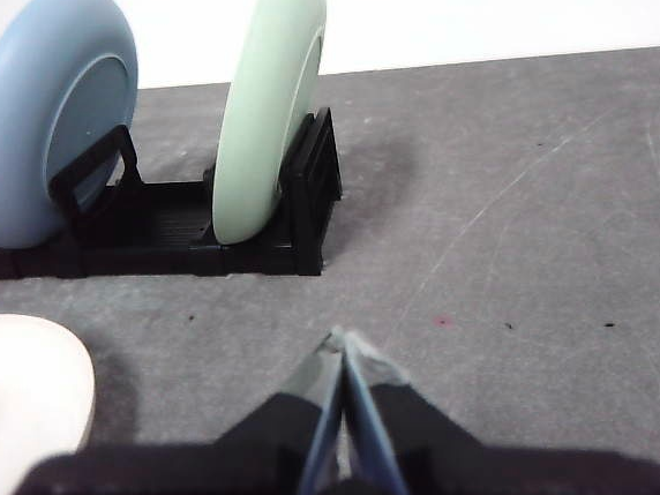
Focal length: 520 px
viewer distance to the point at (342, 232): 15.8 inches
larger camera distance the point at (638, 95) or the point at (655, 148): the point at (638, 95)
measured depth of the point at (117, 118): 17.0 inches
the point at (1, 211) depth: 13.1 inches
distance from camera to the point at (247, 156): 11.1 inches
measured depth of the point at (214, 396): 11.2 inches
